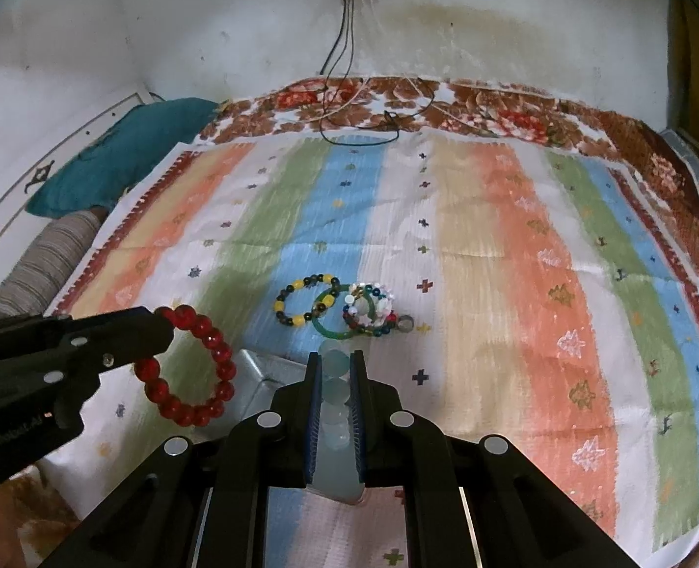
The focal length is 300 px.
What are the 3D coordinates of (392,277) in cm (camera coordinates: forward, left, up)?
(36.9, -5.3, 0.9)

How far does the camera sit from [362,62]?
78.2 centimetres

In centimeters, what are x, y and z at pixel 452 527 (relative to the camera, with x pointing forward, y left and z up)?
(4.2, -2.1, -4.8)

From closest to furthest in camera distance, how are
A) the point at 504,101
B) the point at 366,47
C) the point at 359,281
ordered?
the point at 359,281
the point at 504,101
the point at 366,47

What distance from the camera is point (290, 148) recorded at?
65.8 cm

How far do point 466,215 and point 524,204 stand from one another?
0.125 m

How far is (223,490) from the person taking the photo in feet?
0.165

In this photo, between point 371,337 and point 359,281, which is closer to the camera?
point 371,337

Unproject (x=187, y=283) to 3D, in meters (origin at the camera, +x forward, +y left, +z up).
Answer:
(0.401, 0.239, 0.002)

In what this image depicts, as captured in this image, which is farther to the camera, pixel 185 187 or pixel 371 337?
pixel 185 187

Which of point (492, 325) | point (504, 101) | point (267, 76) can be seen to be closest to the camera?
point (492, 325)

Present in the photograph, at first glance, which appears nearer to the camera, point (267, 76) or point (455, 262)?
point (455, 262)

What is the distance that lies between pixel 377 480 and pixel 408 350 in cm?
24.3

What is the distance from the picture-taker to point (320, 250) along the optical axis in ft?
1.362

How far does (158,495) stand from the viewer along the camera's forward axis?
44mm

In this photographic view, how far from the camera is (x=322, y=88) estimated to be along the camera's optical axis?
2.754 feet

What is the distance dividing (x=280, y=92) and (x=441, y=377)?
1.011 meters

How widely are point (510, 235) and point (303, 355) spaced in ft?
1.096

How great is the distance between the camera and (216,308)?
0.366 metres

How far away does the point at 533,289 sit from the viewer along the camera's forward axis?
0.333 metres

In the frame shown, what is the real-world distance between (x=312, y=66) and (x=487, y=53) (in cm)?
57.3

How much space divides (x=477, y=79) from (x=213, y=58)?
92.7cm

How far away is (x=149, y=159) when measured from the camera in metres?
0.684
